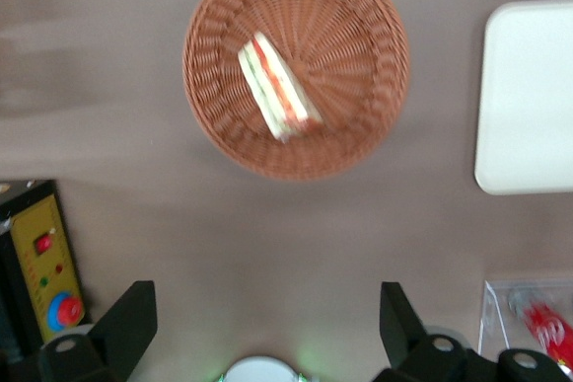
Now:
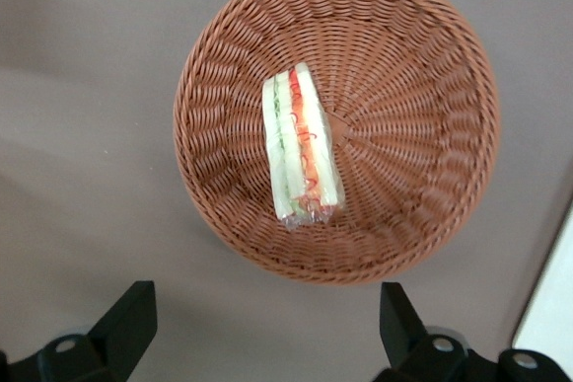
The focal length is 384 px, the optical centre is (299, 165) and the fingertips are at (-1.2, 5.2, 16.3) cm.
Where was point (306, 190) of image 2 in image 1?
[286, 114]
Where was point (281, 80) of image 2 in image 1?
[248, 49]
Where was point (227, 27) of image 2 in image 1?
[200, 27]
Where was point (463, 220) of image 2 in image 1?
[402, 101]
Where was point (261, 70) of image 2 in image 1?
[234, 47]
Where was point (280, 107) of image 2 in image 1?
[254, 68]
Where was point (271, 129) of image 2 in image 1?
[253, 85]
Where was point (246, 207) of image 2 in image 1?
[258, 145]
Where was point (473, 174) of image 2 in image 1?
[397, 67]
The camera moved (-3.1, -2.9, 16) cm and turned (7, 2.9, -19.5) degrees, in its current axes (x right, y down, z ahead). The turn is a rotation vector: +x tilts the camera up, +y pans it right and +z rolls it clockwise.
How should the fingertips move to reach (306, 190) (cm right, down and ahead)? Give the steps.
In image 1: (286, 114)
Lens distortion: small
Corrected for the turn = (286, 114) rotated by (-7, -2.9, 19.5) degrees = (277, 156)
Shift in y = 156 - 190 = -34 px
Pixels from centre = 156 - 165 = -9 px
Depth = (focal length · move down - pixels from centre · move ahead) / shift = (384 · (-2.9) - (-9) · 16) / (-34) = (-1113.6 - (-144)) / (-34) = -969.6 / (-34) = 28.5 cm
Right of the camera = (x - centre x) · depth / focal length = (306 - 299) · 28.5 / 384 = 0.5 cm
Down from the camera = (y - centre y) · depth / focal length = (190 - 165) · 28.5 / 384 = 1.9 cm
Offset = (right, down, depth) - fingertips = (0.5, 1.9, 28.5) - (-1.2, 5.2, 16.3) = (1.7, -3.3, 12.2) cm
Is that point where the fingertips would close? no
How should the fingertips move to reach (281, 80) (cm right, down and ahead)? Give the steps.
In image 1: (248, 49)
Lens distortion: small
Corrected for the turn = (248, 49) rotated by (-7, -2.9, 19.5) degrees = (263, 84)
Shift in x = 263 - 281 = -18 px
Pixels from centre = 263 - 299 = -36 px
Depth = (focal length · move right - pixels from centre · move ahead) / shift = (384 · (-3.1) - (-36) · 16) / (-18) = (-1190.4 - (-576)) / (-18) = -614.4 / (-18) = 34.1 cm
Right of the camera = (x - centre x) · depth / focal length = (281 - 299) · 34.1 / 384 = -1.6 cm
Down from the camera = (y - centre y) · depth / focal length = (80 - 165) · 34.1 / 384 = -7.5 cm
Offset = (right, down, depth) - fingertips = (-1.6, -7.5, 34.1) - (-1.2, 5.2, 16.3) = (-0.4, -12.7, 17.8) cm
Is that point where the fingertips would close? no
